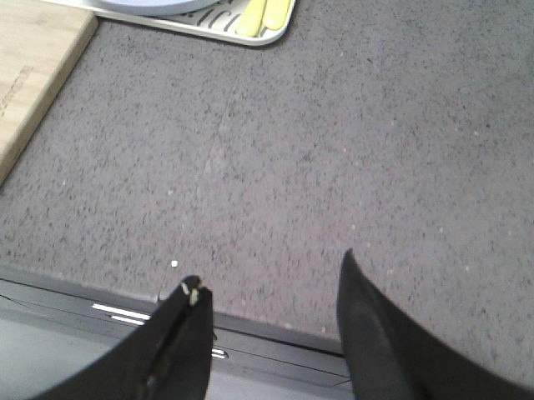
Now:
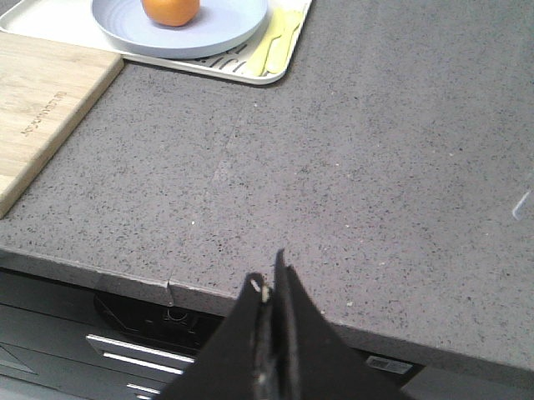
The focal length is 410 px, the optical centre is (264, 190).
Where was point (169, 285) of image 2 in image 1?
[160, 300]
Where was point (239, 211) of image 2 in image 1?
[234, 210]
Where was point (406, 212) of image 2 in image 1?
[421, 208]
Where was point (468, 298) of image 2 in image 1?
[483, 311]
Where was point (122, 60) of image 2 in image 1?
[95, 18]
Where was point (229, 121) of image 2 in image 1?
[221, 95]
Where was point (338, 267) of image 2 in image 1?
hidden
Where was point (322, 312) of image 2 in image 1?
[323, 329]
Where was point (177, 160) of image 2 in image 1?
[163, 148]
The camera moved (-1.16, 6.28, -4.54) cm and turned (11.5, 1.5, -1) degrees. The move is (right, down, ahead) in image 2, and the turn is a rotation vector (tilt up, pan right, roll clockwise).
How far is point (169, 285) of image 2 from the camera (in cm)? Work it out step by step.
Same point in image 1: (160, 300)
Lens distortion: small
Corrected for the turn = (160, 300) rotated by (-11.5, -1.5, 1) degrees = (137, 394)
Disparity in y = 394 - 285 = 109 px
Pixels from centre = 394 - 190 = 204 px
Depth = (focal length * move down - pixels from centre * move ahead) / disparity = (410 * 6.28 - 204 * (-4.54)) / 109 = (2574.8 - (-926.16)) / 109 = 3500.96 / 109 = 32.1 cm
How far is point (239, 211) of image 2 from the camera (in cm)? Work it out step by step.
Same point in image 1: (234, 210)
Lens distortion: small
Corrected for the turn = (234, 210) rotated by (-11.5, -1.5, 1) degrees = (221, 294)
Disparity in y = 294 - 211 = 83 px
Pixels from centre = 294 - 190 = 104 px
Depth = (focal length * move down - pixels from centre * move ahead) / disparity = (410 * 6.28 - 104 * (-4.54)) / 83 = (2574.8 - (-472.16)) / 83 = 3046.96 / 83 = 36.7 cm
